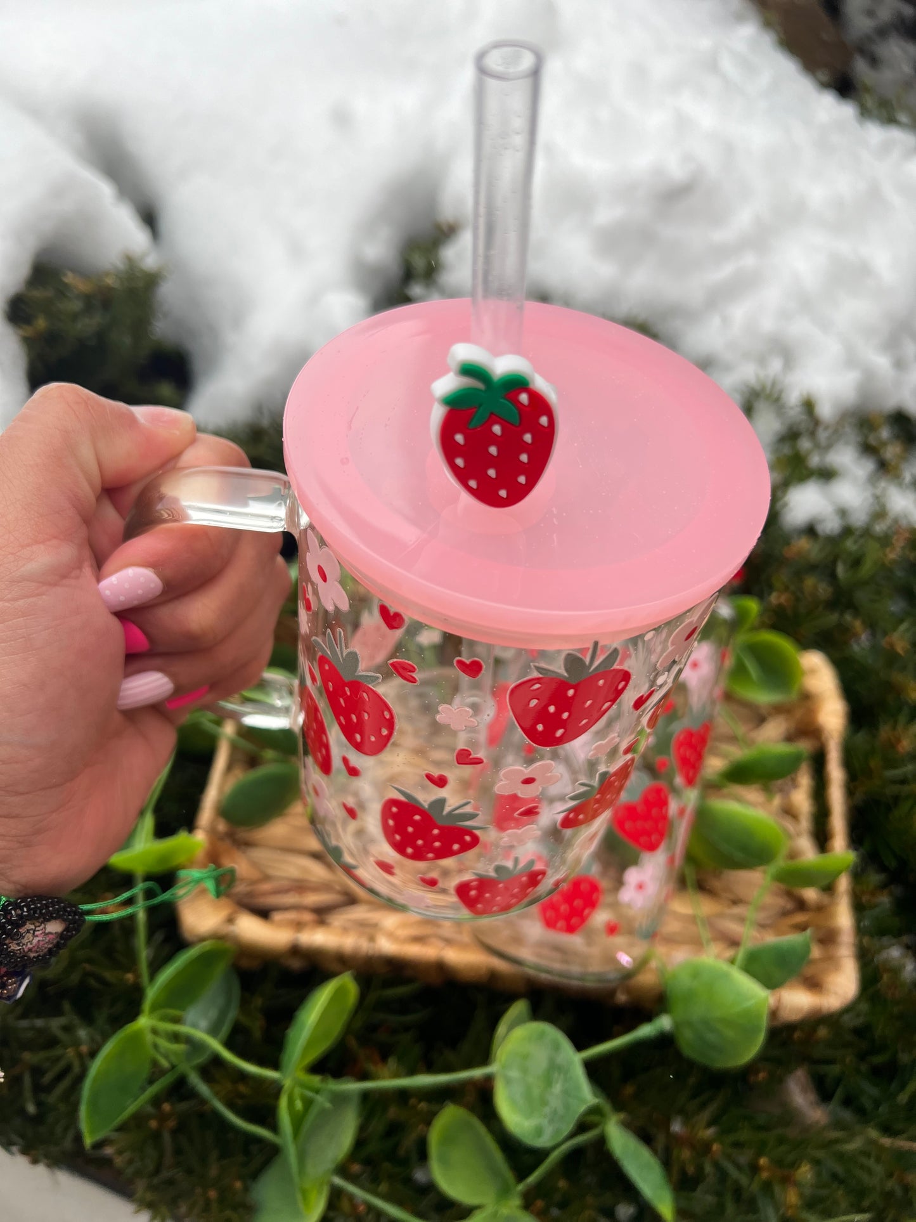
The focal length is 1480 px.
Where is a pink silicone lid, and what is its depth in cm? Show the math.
Location: (587, 510)
Endpoints: (283, 444), (764, 517)
Span in the image = √((764 - 283)² + (517 - 444)²) = 487 px
Real span ≈ 9.7 cm
Depth = focal length · real span / span in the image = 1480 · 9.7 / 487 = 29.5 cm
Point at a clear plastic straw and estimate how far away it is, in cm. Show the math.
Location: (503, 191)
Endpoints: (496, 354), (508, 42)
Span in the image = √((508 - 496)² + (354 - 42)²) = 312 px
Real span ≈ 5.7 cm
Depth = focal length · real span / span in the image = 1480 · 5.7 / 312 = 27.0 cm
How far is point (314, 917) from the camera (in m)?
0.46
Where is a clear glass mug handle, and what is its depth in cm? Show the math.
Location: (232, 513)
Endpoints: (203, 467), (281, 728)
Span in the image = √((281 - 203)² + (728 - 467)²) = 272 px
Real span ≈ 6.3 cm
Depth = focal length · real span / span in the image = 1480 · 6.3 / 272 = 34.3 cm
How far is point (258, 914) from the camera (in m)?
0.46
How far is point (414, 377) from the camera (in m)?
0.31
